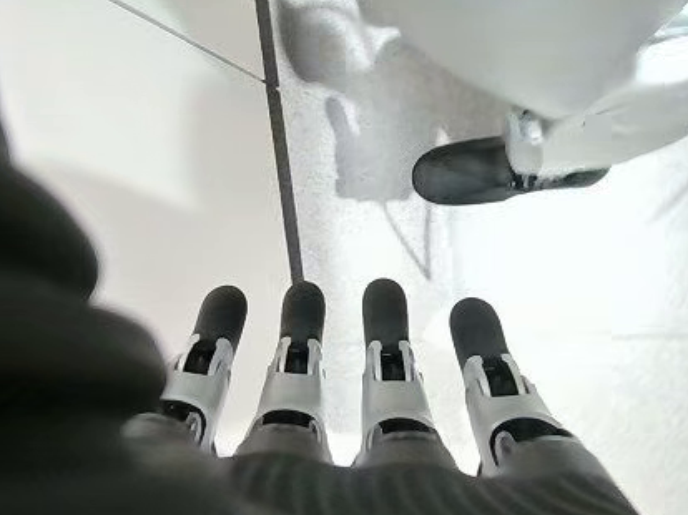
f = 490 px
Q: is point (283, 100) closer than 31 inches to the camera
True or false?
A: true
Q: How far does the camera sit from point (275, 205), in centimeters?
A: In camera coordinates, point (275, 205) has a depth of 48.5 centimeters.
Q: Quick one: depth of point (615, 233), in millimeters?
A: The z-distance from the camera to point (615, 233) is 516 millimeters.
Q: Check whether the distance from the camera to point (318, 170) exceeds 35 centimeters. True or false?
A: true
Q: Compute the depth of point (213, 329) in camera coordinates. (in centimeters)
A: From the viewpoint of this photo, point (213, 329) is 11.8 centimeters away.
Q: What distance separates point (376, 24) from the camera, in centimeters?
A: The depth of point (376, 24) is 55.4 centimeters.
